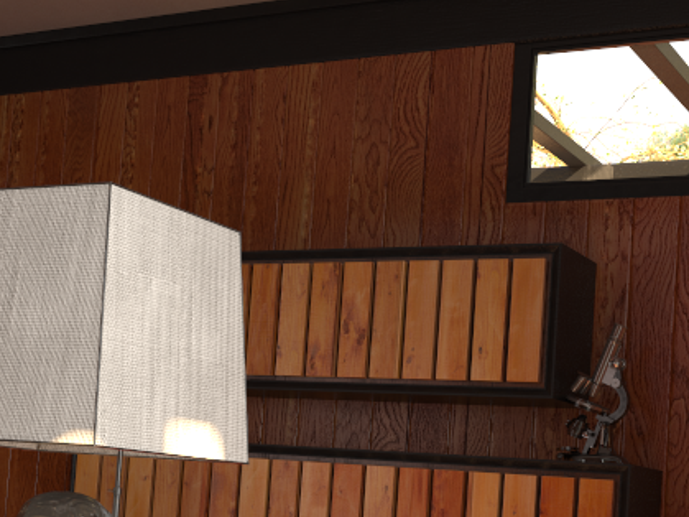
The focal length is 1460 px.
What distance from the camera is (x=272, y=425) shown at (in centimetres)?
433

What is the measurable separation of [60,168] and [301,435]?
1.30 meters

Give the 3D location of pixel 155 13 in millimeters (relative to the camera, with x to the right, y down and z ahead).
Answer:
(-611, -785, 4741)

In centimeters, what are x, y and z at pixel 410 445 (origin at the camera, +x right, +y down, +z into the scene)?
(18, 53, 413)

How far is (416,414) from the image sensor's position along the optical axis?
4.14 metres

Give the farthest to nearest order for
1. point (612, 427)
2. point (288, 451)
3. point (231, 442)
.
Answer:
point (288, 451)
point (612, 427)
point (231, 442)

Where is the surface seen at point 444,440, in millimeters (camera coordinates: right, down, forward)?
(278, 507, 4092)

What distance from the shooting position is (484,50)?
4.25 metres

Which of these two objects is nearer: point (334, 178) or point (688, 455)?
point (688, 455)

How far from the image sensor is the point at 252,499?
156 inches

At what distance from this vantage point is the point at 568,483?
11.8ft

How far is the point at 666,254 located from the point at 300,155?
3.76ft

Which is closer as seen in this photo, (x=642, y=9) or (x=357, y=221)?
(x=642, y=9)

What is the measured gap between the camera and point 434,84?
430 centimetres

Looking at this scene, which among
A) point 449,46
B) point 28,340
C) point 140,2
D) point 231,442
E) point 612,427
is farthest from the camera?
point 140,2

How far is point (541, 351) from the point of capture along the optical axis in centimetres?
371

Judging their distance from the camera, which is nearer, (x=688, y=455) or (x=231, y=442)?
(x=231, y=442)

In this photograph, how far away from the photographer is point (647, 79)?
13.3 feet

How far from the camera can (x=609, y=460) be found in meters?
3.65

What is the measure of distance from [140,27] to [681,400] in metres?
2.11

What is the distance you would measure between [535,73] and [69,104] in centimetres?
160

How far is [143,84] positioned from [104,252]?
3.35 metres

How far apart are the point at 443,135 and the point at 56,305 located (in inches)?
112
